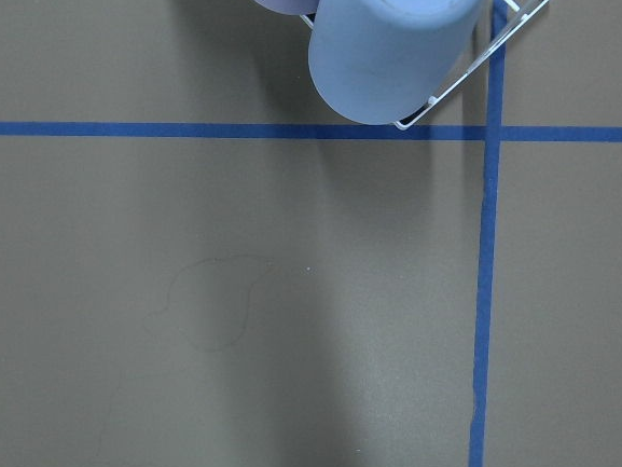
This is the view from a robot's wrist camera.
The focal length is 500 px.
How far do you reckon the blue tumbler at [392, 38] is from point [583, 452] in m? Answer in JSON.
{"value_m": 0.336}
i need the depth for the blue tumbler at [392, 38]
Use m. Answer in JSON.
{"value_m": 0.179}
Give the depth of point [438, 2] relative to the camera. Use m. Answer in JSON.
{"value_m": 0.170}
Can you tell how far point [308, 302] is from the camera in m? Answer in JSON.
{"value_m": 0.366}
